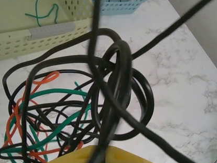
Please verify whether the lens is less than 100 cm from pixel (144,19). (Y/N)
Y.

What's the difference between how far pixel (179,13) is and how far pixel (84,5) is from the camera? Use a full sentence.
Compared with pixel (84,5), pixel (179,13) is farther from the lens by 36.8 cm.

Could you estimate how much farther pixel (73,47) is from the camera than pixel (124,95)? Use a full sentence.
The distance from the camera to pixel (73,47) exceeds that to pixel (124,95) by 35.5 cm.

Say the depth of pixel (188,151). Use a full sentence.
The distance between the camera and pixel (188,151) comes out to 44.7 cm.

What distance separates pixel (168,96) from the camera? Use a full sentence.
The camera sees pixel (168,96) at a depth of 49.8 cm.

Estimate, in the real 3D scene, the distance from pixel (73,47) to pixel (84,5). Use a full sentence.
The Euclidean distance from pixel (73,47) to pixel (84,5) measures 8.4 cm.

